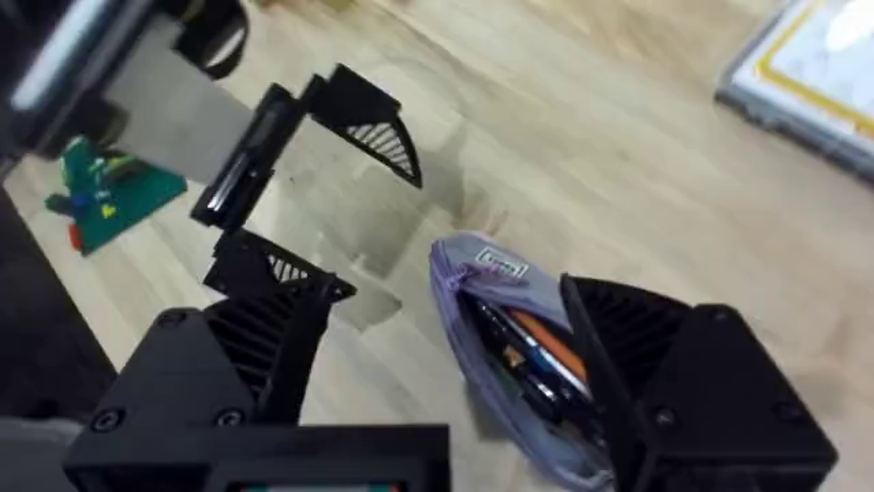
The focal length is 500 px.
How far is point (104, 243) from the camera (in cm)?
60.3
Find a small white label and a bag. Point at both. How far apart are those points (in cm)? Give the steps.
Small white label: at (511, 267), depth ≈ 39.0 cm
Bag: at (478, 272), depth ≈ 36.5 cm
Offset across the image ≈ 2.8 cm
Depth offset = 39.0 − 36.5 = 2.5 cm
Straight-line distance = √(offset across the image² + depth offset²) = √(2.8² + 2.5²) = 3.8 cm
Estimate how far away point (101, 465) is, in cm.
9.8
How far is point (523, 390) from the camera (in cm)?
38.4
